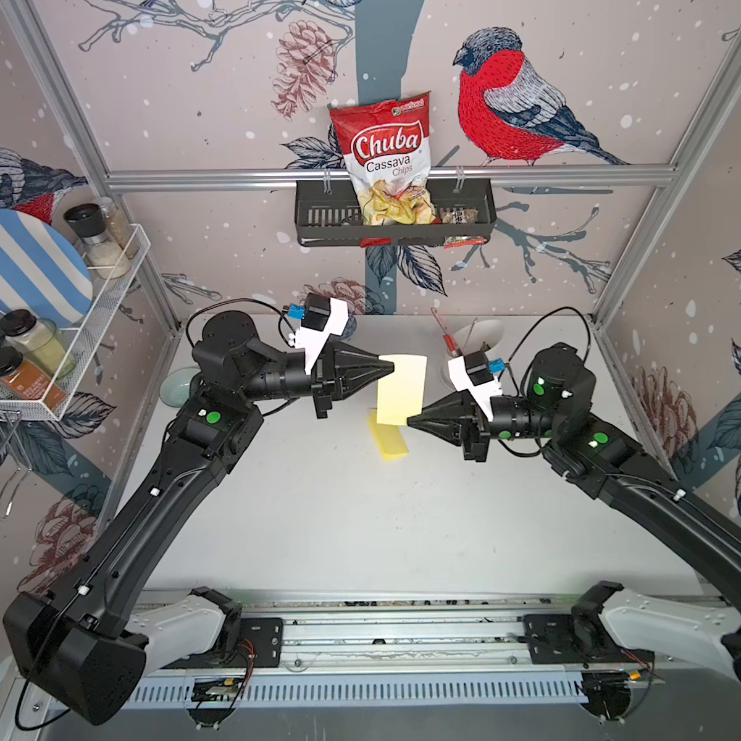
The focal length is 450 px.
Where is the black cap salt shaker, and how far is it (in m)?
(109, 263), 0.847 m
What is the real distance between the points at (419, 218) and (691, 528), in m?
0.670
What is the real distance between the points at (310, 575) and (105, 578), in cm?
51.0
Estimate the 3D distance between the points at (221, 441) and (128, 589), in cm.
17.7
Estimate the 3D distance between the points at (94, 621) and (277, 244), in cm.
88.3
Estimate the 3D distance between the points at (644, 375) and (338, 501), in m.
0.800
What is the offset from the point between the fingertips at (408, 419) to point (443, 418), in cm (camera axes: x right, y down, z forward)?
4.2, -0.5, -3.0
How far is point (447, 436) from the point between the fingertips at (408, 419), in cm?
5.9
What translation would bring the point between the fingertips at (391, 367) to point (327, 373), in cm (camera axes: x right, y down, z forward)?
-7.7, 0.5, -4.8
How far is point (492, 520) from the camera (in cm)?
88.3
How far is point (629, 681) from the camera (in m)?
0.709
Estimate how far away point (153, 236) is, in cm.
107.8
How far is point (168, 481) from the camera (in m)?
0.460
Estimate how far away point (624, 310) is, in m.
1.185
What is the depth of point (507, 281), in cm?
122.6
